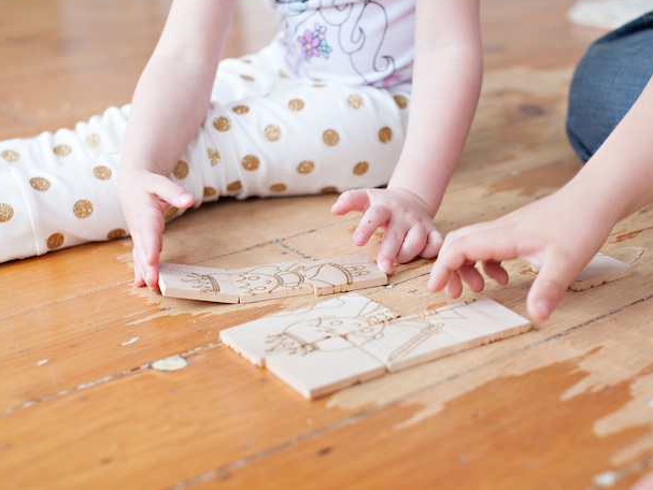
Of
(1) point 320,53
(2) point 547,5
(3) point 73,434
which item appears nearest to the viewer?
(3) point 73,434

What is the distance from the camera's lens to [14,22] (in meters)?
2.41

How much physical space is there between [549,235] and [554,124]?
74 cm

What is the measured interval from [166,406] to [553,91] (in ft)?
3.76

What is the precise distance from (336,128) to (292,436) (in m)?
0.58

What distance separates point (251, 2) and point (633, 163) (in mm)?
2116

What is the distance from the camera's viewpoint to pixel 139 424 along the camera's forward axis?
61 cm

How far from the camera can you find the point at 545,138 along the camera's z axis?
131cm

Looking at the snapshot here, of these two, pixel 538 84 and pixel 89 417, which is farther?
pixel 538 84

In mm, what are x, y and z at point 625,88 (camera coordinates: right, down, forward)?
(394, -206, 1105)

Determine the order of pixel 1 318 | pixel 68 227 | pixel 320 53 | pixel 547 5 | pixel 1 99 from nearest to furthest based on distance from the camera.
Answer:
pixel 1 318 < pixel 68 227 < pixel 320 53 < pixel 1 99 < pixel 547 5

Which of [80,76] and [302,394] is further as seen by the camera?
[80,76]

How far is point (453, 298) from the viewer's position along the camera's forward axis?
762 mm

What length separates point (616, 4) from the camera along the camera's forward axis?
226 centimetres

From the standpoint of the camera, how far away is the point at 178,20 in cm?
108

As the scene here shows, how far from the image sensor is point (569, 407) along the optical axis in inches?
24.1

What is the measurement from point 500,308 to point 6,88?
50.7 inches

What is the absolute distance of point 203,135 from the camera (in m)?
1.05

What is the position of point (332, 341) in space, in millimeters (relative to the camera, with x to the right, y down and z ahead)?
(5, 79, 689)

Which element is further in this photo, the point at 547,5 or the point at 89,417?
the point at 547,5

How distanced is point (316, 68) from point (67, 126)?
1.57 feet

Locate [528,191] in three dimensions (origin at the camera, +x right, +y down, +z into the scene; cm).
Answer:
(26, -7, 109)

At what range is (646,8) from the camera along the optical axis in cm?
216
